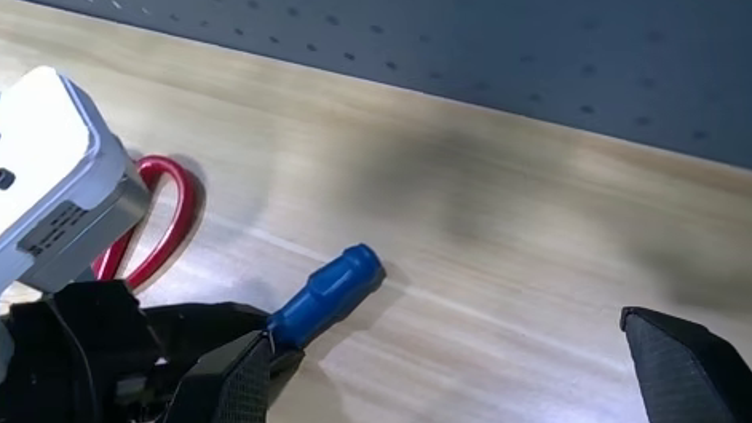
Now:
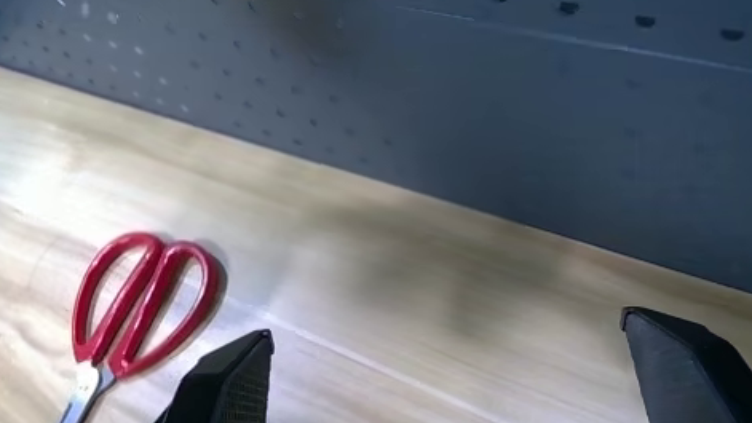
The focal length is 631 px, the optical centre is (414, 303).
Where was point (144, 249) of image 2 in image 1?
hidden
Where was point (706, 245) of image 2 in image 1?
[733, 122]
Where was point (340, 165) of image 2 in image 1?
[322, 64]
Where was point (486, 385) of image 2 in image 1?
[494, 290]
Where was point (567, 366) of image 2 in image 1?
[581, 265]
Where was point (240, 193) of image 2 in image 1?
[213, 102]
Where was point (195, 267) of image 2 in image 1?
[169, 184]
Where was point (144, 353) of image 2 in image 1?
[121, 278]
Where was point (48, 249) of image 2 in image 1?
hidden
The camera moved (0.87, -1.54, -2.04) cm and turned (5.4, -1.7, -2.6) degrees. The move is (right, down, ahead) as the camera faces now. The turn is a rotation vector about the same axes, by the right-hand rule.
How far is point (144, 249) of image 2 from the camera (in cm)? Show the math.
Same point in image 1: hidden, so can't triangulate
Depth by eye ≈ 35.5 cm
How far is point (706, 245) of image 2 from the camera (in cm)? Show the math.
Same point in image 1: (733, 122)
Lens distortion: small
With the camera's turn undone = (733, 122) rotated by (-5.4, 1.7, 2.6) degrees = (756, 197)
Parallax in x = 756 - 706 = 50 px
Pixels from centre = 756 - 414 = 342 px
Depth = (focal length * move right - pixels from centre * move ahead) / parallax = (631 * 0.87 - 342 * (-2.04)) / 50 = (548.97 - (-697.68)) / 50 = 1246.65 / 50 = 24.9 cm
